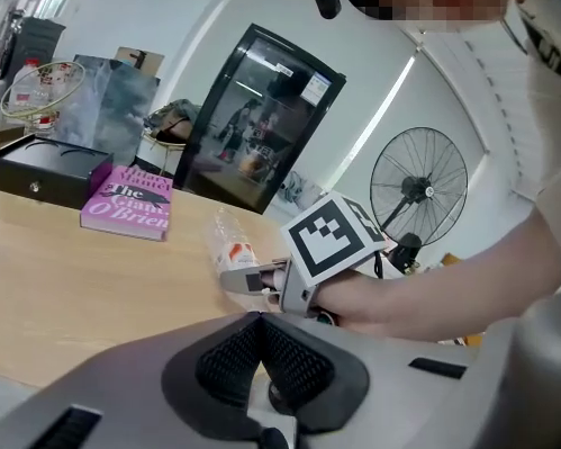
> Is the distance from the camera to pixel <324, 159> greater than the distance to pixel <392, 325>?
yep
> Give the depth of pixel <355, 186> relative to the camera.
1.70 m
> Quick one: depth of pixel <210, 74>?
1.13 m
